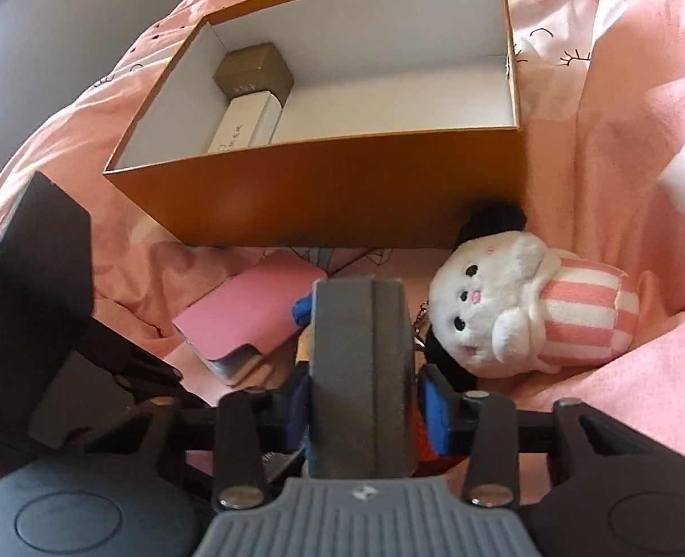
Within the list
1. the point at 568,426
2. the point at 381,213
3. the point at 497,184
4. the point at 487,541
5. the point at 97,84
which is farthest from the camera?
the point at 97,84

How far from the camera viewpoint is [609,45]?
0.815ft

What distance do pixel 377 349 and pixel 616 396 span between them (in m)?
0.108

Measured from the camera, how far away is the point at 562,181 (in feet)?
0.871

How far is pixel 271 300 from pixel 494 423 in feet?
0.714

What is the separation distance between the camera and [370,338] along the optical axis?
4.91 inches

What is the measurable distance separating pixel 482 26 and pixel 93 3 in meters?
1.434

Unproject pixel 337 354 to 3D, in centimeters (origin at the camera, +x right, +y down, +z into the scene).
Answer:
(-0.2, 2.2, 12.4)

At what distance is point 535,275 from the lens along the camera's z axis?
0.186 m

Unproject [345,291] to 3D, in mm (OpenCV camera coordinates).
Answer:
(1, 4, 130)

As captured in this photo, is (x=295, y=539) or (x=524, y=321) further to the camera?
(x=524, y=321)

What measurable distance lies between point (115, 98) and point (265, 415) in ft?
1.466

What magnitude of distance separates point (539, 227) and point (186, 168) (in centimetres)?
23.5

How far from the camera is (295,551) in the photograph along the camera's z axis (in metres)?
0.046

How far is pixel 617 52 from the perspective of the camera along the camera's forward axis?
0.792ft

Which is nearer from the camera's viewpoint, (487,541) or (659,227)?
(487,541)

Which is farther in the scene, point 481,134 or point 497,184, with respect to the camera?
point 497,184

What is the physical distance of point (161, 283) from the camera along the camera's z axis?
0.352m

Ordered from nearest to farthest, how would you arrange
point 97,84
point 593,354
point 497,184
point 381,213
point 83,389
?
1. point 83,389
2. point 593,354
3. point 497,184
4. point 381,213
5. point 97,84

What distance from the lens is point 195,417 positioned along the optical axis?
8.7 cm

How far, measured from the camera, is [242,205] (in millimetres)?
287

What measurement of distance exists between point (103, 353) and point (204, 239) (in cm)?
19.1

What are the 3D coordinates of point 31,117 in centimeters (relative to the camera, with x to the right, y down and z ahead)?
(-101.6, -51.0, 102.5)
